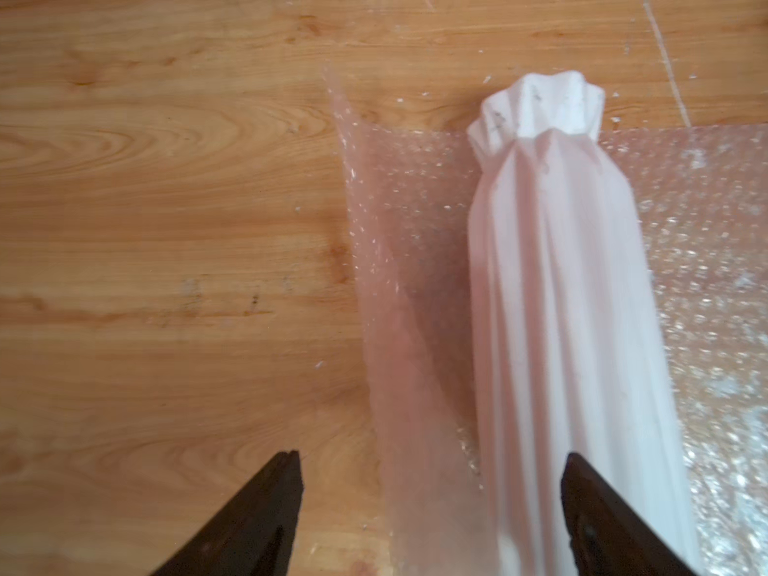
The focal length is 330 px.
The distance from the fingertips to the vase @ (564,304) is 7.1 cm.
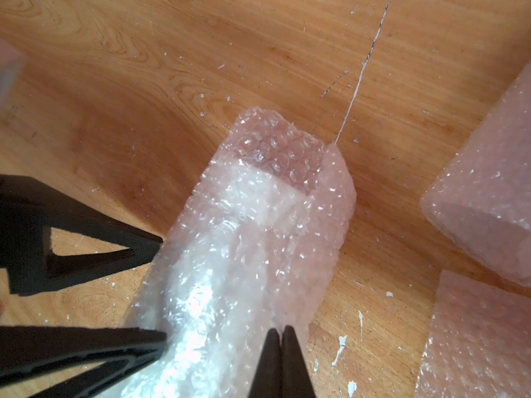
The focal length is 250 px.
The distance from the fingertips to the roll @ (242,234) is 5.9 cm.
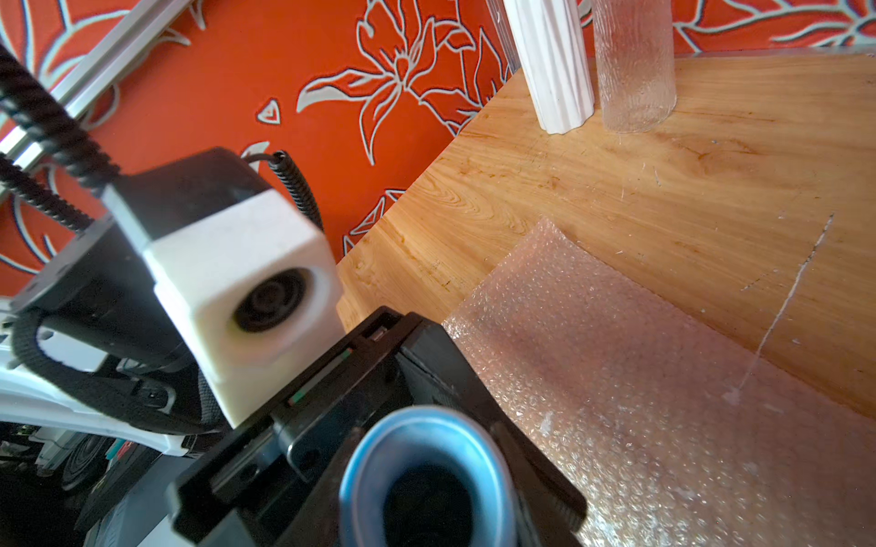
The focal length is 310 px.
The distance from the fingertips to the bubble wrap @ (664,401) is 25.6 cm.
